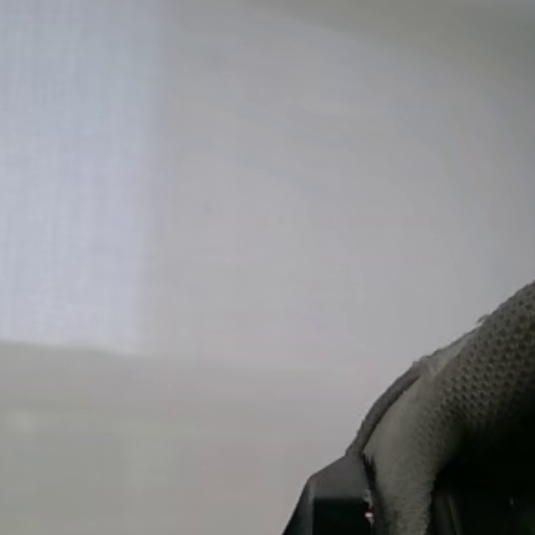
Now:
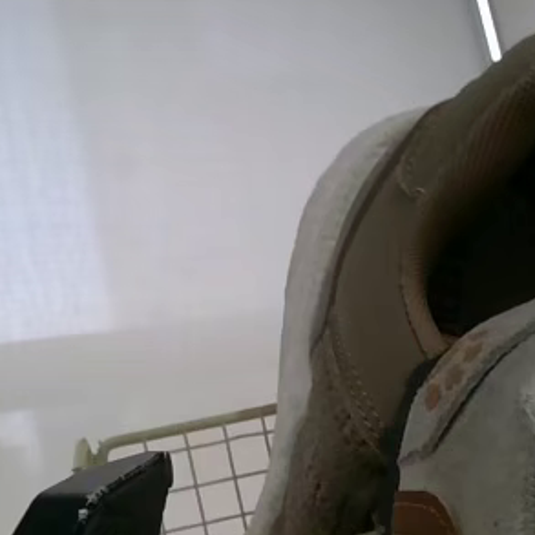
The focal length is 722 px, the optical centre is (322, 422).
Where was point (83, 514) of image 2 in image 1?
on the gripper
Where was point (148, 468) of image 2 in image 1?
on the gripper
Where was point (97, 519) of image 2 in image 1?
on the gripper
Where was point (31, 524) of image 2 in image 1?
on the gripper
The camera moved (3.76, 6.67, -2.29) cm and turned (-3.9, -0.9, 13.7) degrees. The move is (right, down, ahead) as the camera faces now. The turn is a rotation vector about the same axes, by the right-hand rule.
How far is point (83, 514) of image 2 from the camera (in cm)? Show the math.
In image 1: it moves with the camera, so can't triangulate
Depth ≈ 7.5 cm
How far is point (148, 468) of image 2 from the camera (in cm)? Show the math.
In image 1: it moves with the camera, so can't triangulate
Depth ≈ 9.5 cm
